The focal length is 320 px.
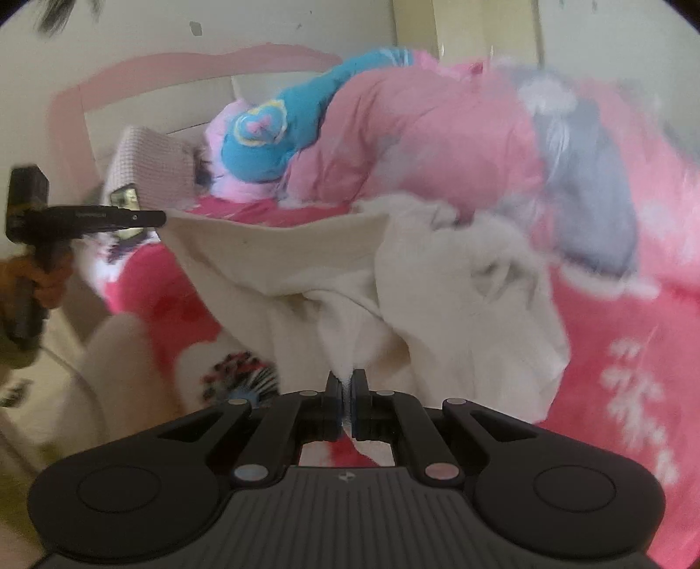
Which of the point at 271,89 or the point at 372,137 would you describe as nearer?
the point at 372,137

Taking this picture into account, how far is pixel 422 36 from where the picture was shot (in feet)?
5.56

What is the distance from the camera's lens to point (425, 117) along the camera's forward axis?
0.42 m

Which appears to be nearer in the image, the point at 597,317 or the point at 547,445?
the point at 547,445

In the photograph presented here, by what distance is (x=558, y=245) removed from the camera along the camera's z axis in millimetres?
416

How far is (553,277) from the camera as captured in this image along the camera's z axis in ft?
1.23

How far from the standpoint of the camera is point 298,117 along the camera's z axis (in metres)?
0.54

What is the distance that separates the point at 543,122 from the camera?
0.34 meters

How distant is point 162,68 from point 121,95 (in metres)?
0.20

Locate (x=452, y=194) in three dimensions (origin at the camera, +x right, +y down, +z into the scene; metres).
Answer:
(0.160, -0.164, 0.459)

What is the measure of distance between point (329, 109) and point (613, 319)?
56.2cm

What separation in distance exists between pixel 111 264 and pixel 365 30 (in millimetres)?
2099

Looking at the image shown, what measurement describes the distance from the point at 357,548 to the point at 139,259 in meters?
0.65

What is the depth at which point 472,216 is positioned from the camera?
0.47 meters

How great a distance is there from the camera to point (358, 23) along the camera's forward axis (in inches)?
60.66

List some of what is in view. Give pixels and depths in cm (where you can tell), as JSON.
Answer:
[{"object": "cream garment", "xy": [438, 298]}, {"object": "checked pillow", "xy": [149, 166], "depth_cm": 69.9}]

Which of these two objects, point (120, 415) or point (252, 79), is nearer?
point (120, 415)

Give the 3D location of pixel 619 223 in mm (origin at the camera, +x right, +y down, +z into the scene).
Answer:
(365, -106, 315)
